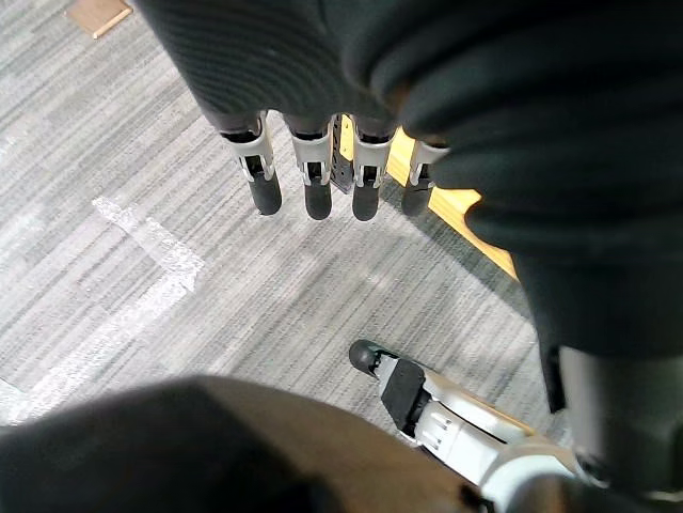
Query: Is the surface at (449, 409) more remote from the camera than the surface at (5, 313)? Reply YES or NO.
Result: NO
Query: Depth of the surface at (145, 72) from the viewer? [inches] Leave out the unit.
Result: 28
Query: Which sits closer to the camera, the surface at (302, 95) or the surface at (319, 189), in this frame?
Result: surface at (302, 95)
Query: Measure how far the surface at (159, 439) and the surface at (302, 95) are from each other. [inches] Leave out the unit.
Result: 3
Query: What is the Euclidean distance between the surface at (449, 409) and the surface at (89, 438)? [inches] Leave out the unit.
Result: 15
